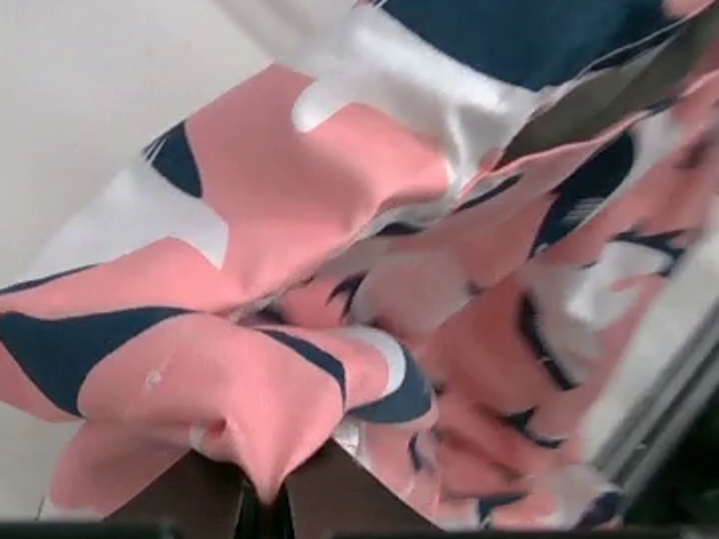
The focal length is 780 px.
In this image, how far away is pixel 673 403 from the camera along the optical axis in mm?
641

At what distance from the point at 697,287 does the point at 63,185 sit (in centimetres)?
53.9

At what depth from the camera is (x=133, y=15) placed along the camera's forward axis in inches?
27.84

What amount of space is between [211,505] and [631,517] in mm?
547

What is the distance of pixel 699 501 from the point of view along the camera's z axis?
22.80 inches

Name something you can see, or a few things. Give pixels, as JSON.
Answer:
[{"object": "cloth", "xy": [233, 381]}]

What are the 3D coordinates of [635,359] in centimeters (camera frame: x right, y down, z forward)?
(21.9, 7.2, 65.4)

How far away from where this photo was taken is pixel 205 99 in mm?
676

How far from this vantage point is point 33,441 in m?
0.487

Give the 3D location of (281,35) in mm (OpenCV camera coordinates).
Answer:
(-75, -220, 743)

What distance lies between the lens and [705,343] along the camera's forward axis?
67.9cm

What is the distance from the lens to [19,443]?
1.588ft

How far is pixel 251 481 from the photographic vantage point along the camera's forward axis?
91mm
